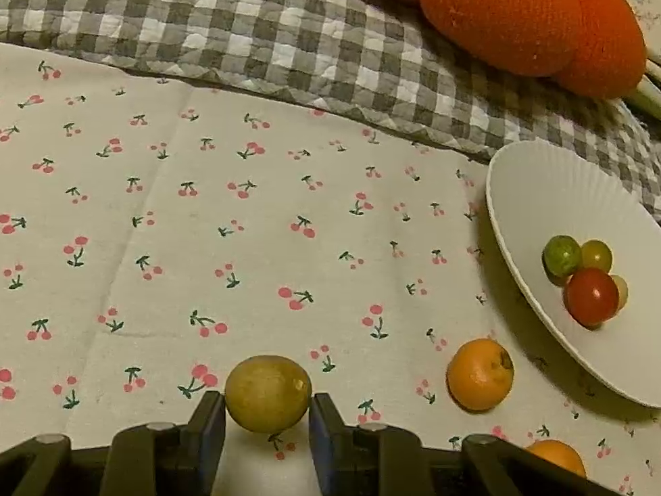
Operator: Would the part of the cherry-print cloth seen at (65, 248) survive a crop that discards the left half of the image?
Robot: no
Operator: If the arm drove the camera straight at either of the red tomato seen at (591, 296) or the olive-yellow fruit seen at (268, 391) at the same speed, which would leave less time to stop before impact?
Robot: the olive-yellow fruit
